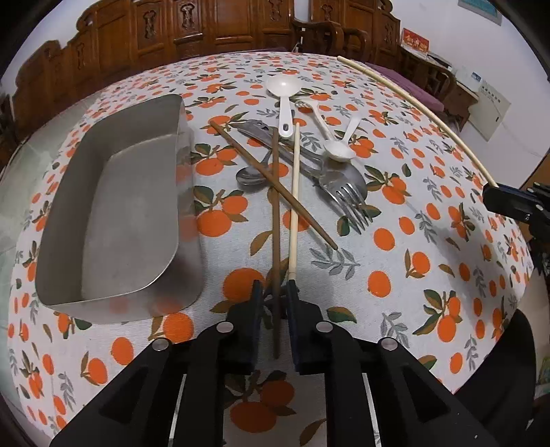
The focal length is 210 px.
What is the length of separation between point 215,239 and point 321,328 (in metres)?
0.102

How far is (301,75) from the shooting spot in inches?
13.54

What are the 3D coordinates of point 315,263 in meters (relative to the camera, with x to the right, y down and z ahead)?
(0.029, 0.021, 0.147)

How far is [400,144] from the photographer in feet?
0.783

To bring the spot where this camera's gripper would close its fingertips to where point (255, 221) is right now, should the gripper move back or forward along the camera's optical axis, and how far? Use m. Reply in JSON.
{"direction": "forward", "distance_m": 0.030}

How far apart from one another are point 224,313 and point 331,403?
0.094 metres

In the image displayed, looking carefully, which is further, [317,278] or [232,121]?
[232,121]

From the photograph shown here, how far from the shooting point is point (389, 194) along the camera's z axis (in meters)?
0.187

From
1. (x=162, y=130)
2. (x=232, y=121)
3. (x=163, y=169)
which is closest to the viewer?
(x=163, y=169)

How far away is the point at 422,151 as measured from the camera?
0.791ft

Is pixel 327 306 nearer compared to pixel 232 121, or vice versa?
pixel 327 306

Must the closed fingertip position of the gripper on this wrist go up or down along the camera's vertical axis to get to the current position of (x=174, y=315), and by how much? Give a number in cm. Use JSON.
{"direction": "down", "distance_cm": 1.9}

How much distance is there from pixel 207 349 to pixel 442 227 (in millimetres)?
235

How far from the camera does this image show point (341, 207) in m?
0.165

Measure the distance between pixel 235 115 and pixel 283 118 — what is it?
0.216ft

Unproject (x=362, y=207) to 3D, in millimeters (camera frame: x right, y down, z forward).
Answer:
(77, -23, 174)

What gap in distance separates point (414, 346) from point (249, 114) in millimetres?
302

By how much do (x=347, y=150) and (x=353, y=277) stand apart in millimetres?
113

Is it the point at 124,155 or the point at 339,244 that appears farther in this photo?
the point at 124,155

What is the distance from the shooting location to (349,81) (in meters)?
0.359

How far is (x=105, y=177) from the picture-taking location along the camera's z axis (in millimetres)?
177

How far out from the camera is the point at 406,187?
0.196 m

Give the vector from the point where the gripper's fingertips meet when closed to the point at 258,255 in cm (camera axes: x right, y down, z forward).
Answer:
(-1.1, -2.0, 1.7)

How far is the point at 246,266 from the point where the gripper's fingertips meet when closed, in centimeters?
2.6

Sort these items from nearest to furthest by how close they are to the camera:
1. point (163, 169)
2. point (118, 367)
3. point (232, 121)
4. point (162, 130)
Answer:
1. point (118, 367)
2. point (163, 169)
3. point (162, 130)
4. point (232, 121)

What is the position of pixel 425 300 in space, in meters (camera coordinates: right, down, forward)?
(0.123, 0.054, 0.134)

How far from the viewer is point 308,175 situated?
0.190 metres
